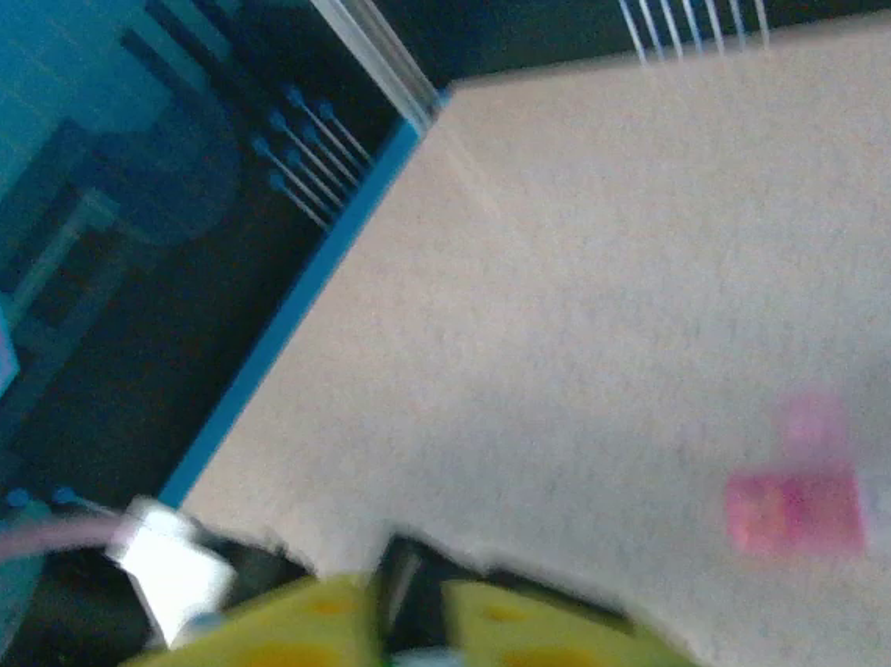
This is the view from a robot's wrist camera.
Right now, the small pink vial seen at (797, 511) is 0.29 metres from the gripper tips.
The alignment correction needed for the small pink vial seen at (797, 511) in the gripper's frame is 0.19 metres right and 0.12 metres down.
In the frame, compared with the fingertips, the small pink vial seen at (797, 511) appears higher.
